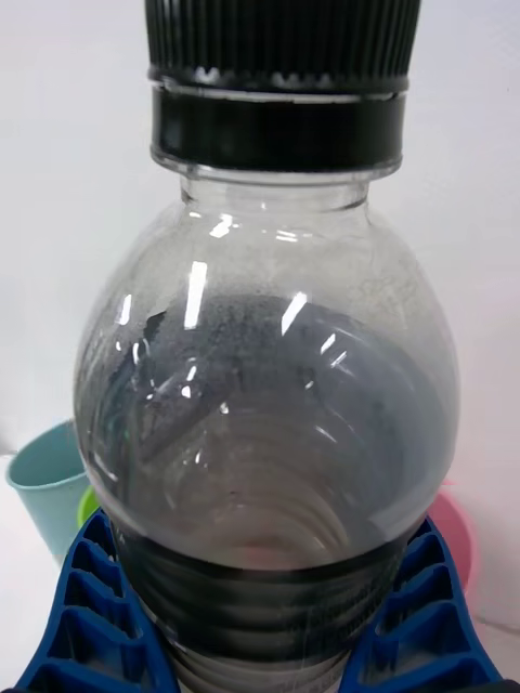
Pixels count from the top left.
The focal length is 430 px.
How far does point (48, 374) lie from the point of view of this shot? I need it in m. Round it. 0.69 m
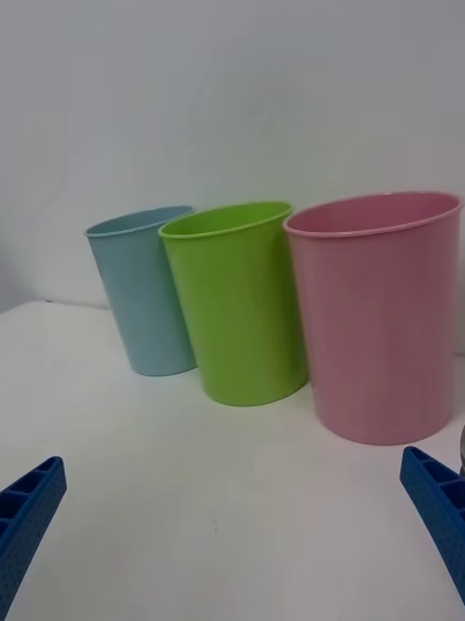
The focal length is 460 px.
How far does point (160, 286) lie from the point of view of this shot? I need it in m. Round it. 0.62 m
